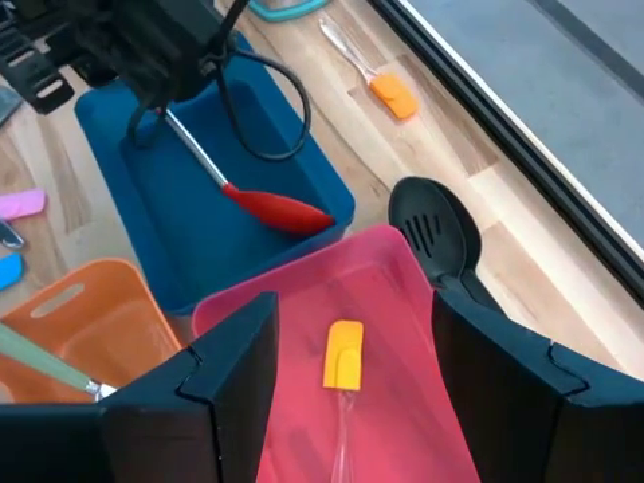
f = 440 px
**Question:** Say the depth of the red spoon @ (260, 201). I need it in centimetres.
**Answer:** 42.0 cm or so.

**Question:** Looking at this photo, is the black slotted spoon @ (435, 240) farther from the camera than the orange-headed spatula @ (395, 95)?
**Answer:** No

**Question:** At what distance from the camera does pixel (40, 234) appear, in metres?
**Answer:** Somewhere near 0.452 m.

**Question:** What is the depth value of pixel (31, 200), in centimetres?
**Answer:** The camera is 46.3 cm from pixel (31, 200).

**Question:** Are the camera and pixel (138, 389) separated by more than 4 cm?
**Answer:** Yes

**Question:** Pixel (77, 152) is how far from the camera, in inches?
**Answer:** Close to 19.2 in.

